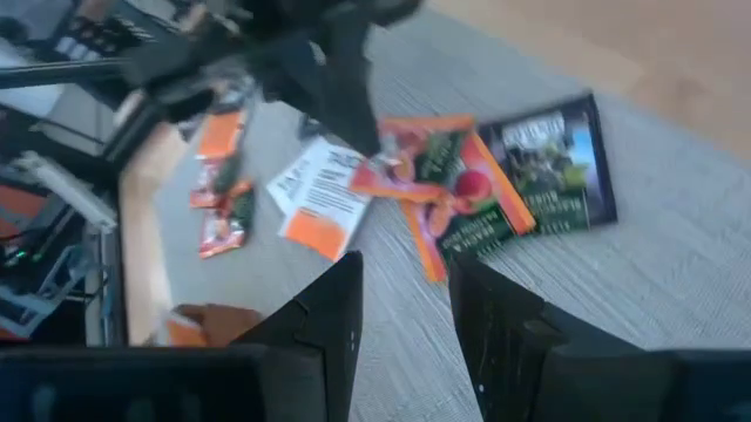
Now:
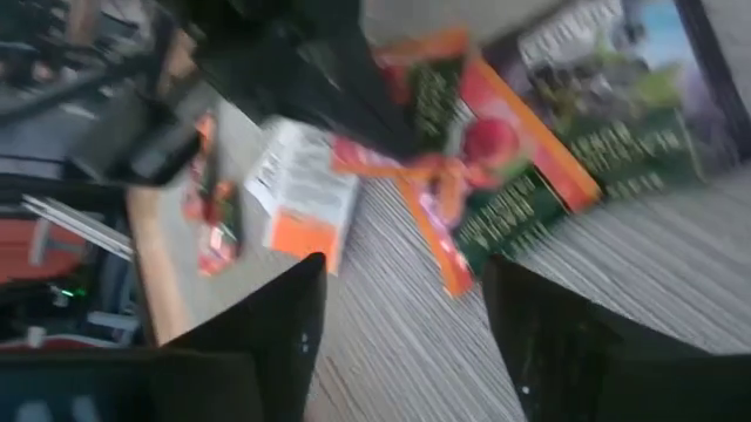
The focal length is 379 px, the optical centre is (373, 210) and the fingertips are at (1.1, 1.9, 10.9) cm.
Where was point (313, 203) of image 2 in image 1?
[331, 208]
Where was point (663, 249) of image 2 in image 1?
[565, 265]
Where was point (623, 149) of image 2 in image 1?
[552, 205]
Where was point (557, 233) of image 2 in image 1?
[505, 249]
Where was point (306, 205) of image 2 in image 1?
[324, 209]
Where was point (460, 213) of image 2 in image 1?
[445, 229]
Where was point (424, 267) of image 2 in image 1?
[410, 264]
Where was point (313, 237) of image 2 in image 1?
[327, 233]
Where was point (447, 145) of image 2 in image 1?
[445, 184]
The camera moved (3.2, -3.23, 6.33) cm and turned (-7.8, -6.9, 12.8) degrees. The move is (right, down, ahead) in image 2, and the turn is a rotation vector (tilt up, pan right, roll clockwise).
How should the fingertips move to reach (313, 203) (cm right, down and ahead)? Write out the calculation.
In image 1: (331, 208)
Lens distortion: small
Without the rotation = (331, 208) rotated by (7.8, 6.9, -12.8) degrees = (371, 161)
Parallax in x = 371 - 313 = 58 px
Pixels from centre = 371 - 373 = -2 px
Depth = (focal length · move right - pixels from centre · move ahead) / parallax = (379 · 3.2 - (-2) · 6.33) / 58 = (1212.8 - (-12.66)) / 58 = 1225.46 / 58 = 21.1 cm
Right of the camera = (x - centre x) · depth / focal length = (313 - 373) · 21.1 / 379 = -3.3 cm
Down from the camera = (y - centre y) · depth / focal length = (203 - 210) · 21.1 / 379 = -0.4 cm
Offset = (right, down, depth) - fingertips = (-3.3, -0.4, 21.1) - (1.1, 1.9, 10.9) = (-4.4, -2.3, 10.2) cm
If I closed now, would that point be between the fingertips? no
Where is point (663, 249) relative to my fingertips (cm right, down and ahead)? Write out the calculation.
In image 1: (565, 265)
Lens distortion: small
Without the rotation = (565, 265) rotated by (7.8, 6.9, -12.8) degrees = (628, 163)
Parallax in y = 163 - 249 = -86 px
Pixels from centre = 163 - 210 = -47 px
Depth = (focal length · move down - pixels from centre · move ahead) / parallax = (379 · (-3.23) - (-47) · 6.33) / (-86) = (-1224.17 - (-297.51)) / (-86) = -926.66 / (-86) = 10.8 cm
Right of the camera = (x - centre x) · depth / focal length = (663 - 373) · 10.8 / 379 = 8.3 cm
Down from the camera = (y - centre y) · depth / focal length = (249 - 210) · 10.8 / 379 = 1.1 cm
Offset = (right, down, depth) - fingertips = (8.3, 1.1, 10.8) - (1.1, 1.9, 10.9) = (7.2, -0.8, -0.1) cm
If I closed now, would that point be between the fingertips? no
